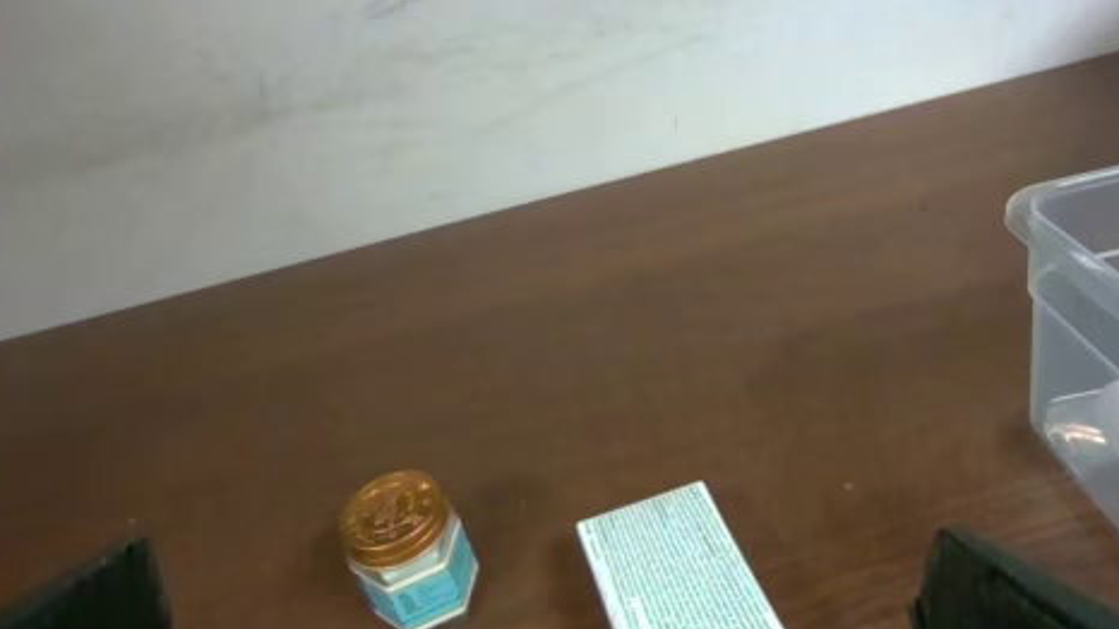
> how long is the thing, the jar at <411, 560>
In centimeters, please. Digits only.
6.0
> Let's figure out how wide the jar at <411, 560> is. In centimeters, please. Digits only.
4.1
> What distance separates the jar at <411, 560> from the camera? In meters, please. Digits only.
0.276
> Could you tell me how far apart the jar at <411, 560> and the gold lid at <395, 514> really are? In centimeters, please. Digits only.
1.8
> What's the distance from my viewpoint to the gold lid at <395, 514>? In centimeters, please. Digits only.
28.3
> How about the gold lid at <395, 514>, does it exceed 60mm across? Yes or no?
no
